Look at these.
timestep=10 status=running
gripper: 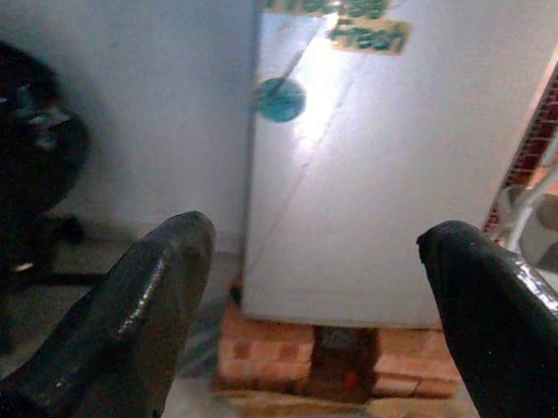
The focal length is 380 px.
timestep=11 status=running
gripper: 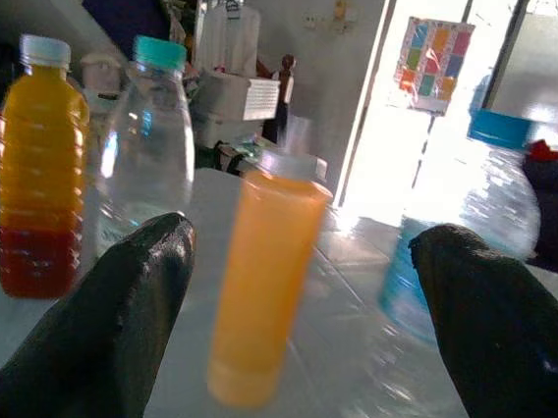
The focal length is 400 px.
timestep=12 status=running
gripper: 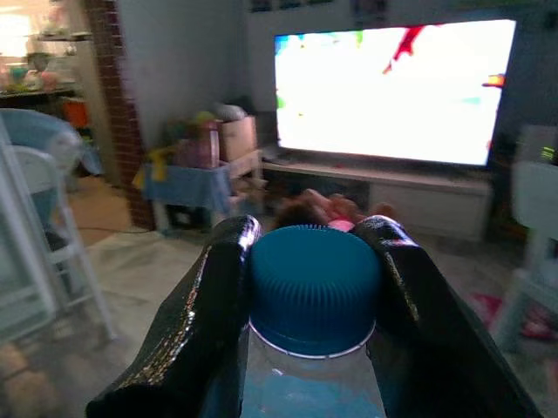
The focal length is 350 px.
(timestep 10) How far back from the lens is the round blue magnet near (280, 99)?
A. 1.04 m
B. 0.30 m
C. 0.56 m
C.
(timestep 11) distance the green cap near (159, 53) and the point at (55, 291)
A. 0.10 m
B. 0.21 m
B.
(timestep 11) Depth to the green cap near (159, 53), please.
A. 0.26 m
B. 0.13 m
A.
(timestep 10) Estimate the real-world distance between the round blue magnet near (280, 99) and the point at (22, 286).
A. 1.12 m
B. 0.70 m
B.
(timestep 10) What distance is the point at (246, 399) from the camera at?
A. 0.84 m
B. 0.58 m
A.
